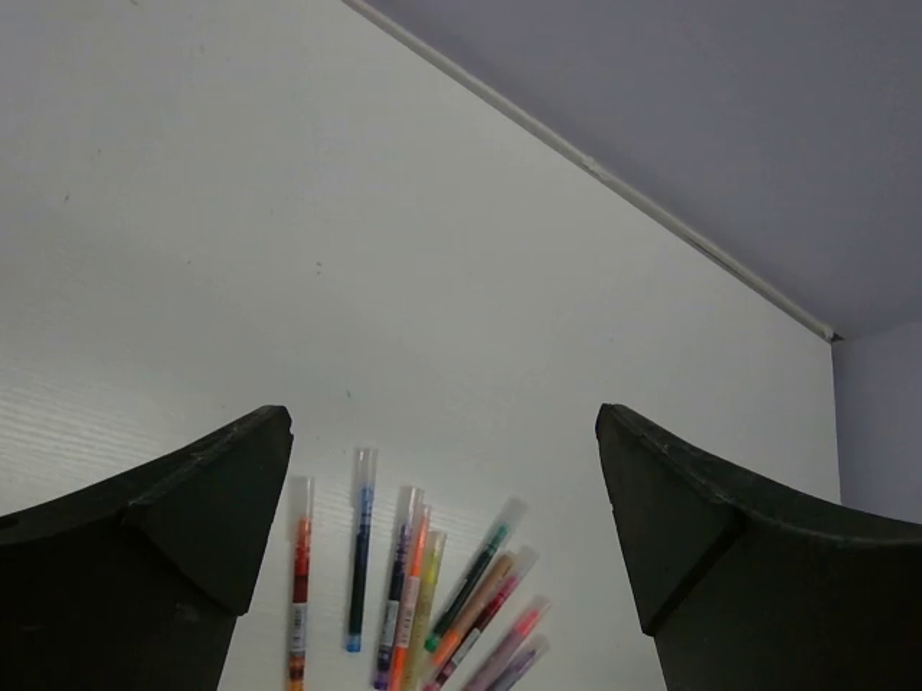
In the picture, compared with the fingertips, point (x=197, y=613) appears lower.
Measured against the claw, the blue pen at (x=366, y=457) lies left.
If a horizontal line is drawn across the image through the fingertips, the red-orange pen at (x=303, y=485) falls below it.
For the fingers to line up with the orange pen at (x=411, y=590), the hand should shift 34 millimeters to the left.
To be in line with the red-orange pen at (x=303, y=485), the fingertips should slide 109 millimeters to the left.
